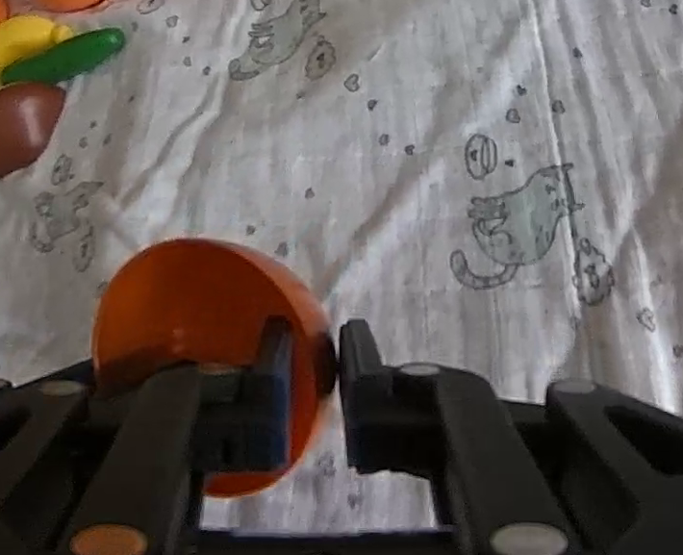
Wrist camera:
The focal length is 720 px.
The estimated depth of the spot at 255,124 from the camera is 26.3 cm.
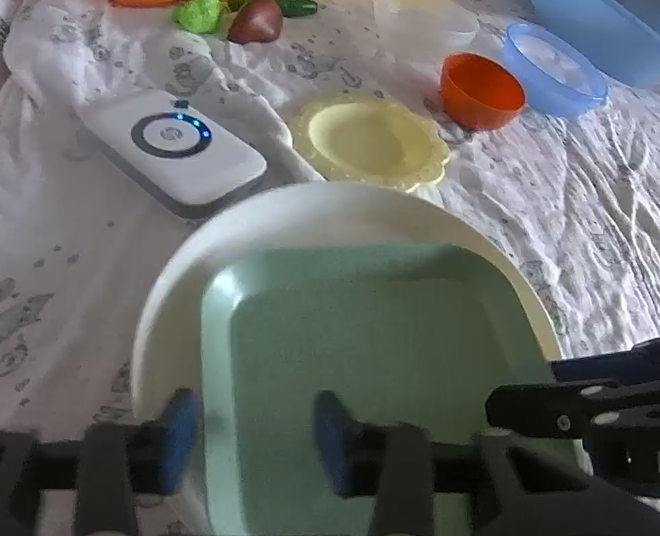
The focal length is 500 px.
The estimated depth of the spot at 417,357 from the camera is 18.8 cm.
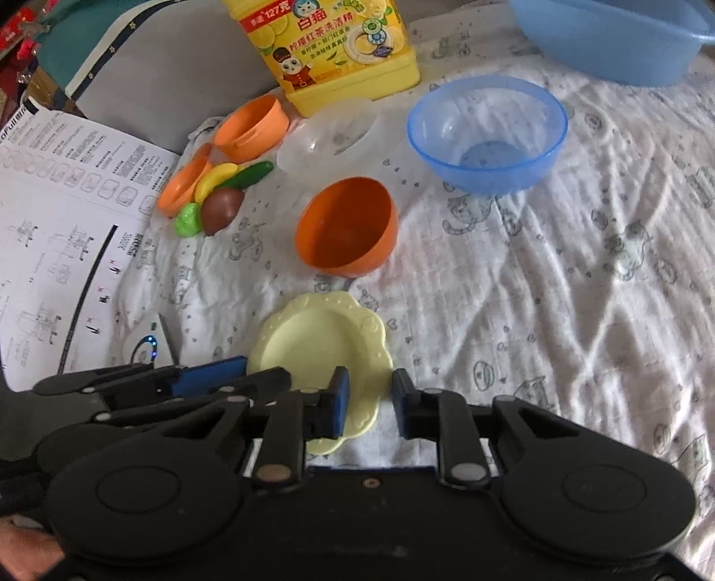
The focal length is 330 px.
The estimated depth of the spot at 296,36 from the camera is 23.7 cm.
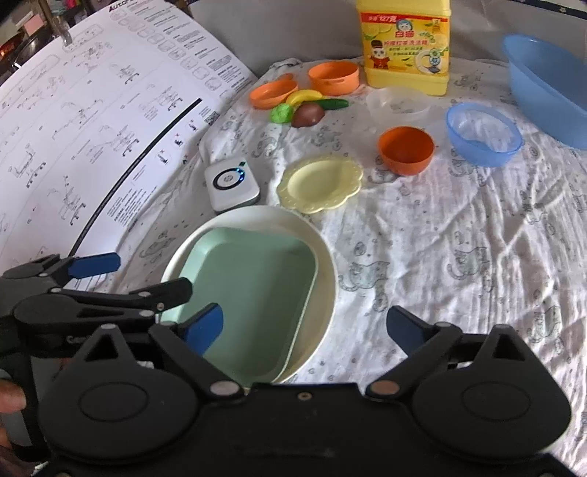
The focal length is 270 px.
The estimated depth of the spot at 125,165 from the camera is 38.5 cm.
